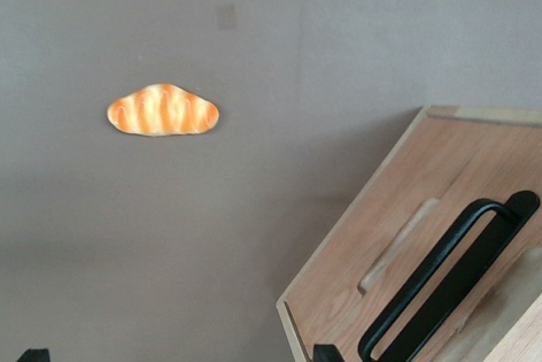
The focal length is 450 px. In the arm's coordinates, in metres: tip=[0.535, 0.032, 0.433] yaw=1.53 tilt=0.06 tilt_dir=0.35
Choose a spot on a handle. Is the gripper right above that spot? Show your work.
Handle: at (439, 287)
Going straight down, the gripper lands at: (193, 158)
Error right in the picture ≈ 0.200 m
Error up in the picture ≈ -0.070 m
Picture right, in the arm's axes = (cos(yaw), sin(yaw)) = (cos(1.53), sin(1.53)) = (0.041, 0.999)
Picture up, in the arm's axes = (-sin(yaw), cos(yaw)) = (-0.999, 0.041)
Move = error right × picture right + error up × picture up = 0.200 × (0.041, 0.999) + (-0.070) × (-0.999, 0.041) = (0.078, 0.197) m
Target = tip + move = (0.535, 0.032) + (0.078, 0.197) = (0.613, 0.229) m
Length of the move = √(0.078² + 0.197²) = 0.212 m
Lined up (within 0.02 m)? 0.212 ≥ 0.02, so no
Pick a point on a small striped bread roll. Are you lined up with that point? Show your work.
Small striped bread roll: at (163, 113)
Going straight down, the gripper lands at: (193, 158)
Error right in the picture ≈ -0.035 m
Error up in the picture ≈ 0.061 m
Picture right, in the arm's axes = (cos(yaw), sin(yaw)) = (cos(1.53), sin(1.53)) = (0.041, 0.999)
Picture up, in the arm's axes = (-sin(yaw), cos(yaw)) = (-0.999, 0.041)
Move = error right × picture right + error up × picture up = -0.035 × (0.041, 0.999) + 0.061 × (-0.999, 0.041) = (-0.062, -0.032) m
Target = tip + move = (0.535, 0.032) + (-0.062, -0.032) = (0.473, 0.000) m
Length of the move = √((-0.062)² + (-0.032)²) = 0.070 m
Lined up (within 0.02 m)? 0.070 ≥ 0.02, so no
